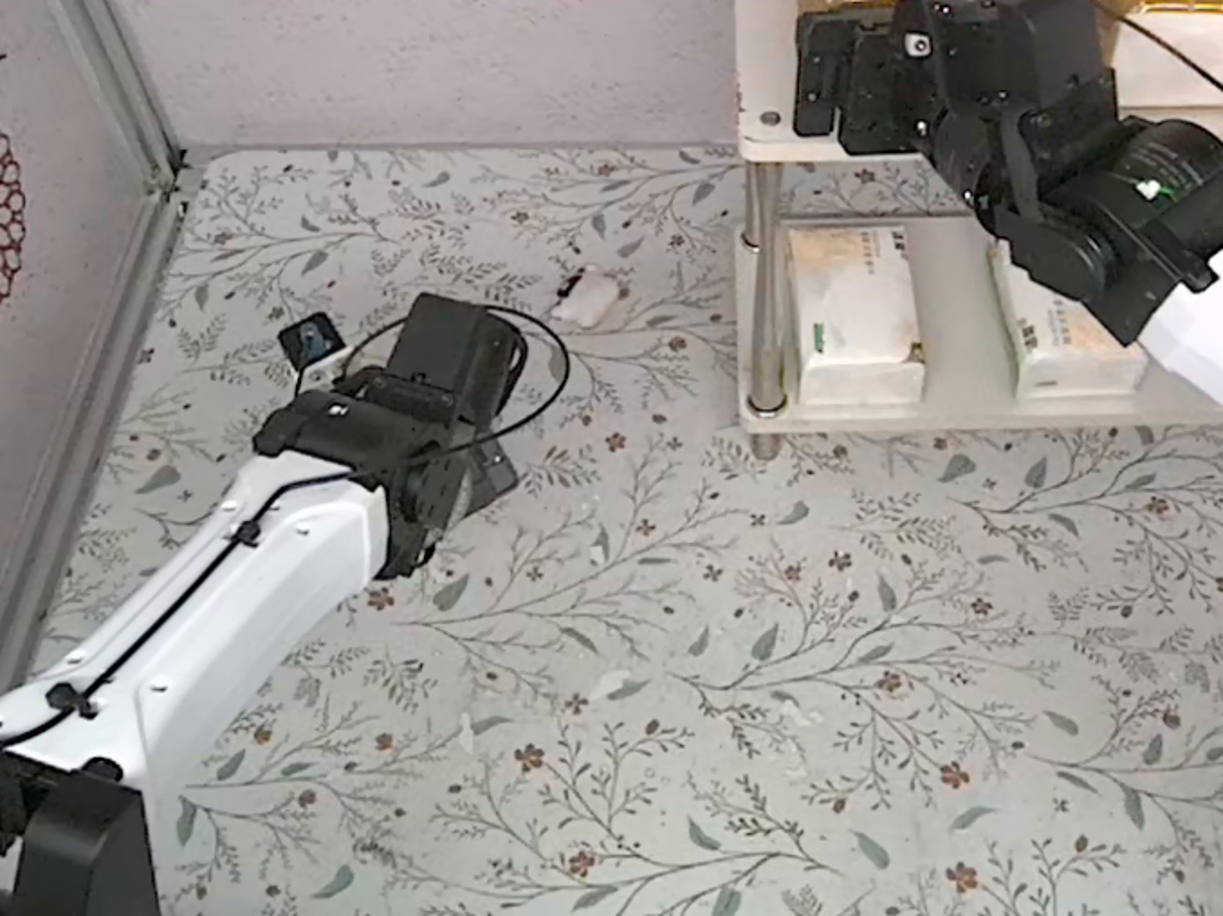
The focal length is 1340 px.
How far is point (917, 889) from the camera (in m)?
0.833
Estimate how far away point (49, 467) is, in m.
1.087
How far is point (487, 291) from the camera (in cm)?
114.4
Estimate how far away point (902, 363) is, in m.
0.945
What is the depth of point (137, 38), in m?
1.181
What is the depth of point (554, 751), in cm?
89.2
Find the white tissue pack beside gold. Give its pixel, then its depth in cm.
(854, 307), 97.4 cm
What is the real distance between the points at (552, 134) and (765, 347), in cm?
42.9
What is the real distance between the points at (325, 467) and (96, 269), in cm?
71.3
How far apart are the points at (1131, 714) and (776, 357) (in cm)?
33.9
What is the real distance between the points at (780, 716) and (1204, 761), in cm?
28.2
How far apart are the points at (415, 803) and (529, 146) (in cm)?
60.4
